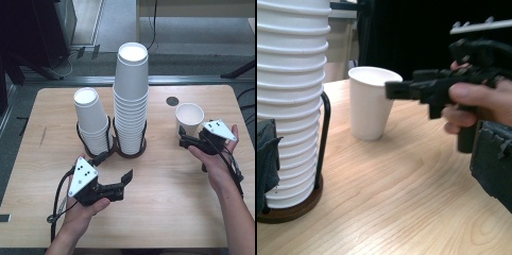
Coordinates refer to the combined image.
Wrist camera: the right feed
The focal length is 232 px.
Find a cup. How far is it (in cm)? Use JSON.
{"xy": [370, 103], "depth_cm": 36.2}
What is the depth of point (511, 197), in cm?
7.9
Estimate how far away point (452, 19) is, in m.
1.129
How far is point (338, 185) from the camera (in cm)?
30.9
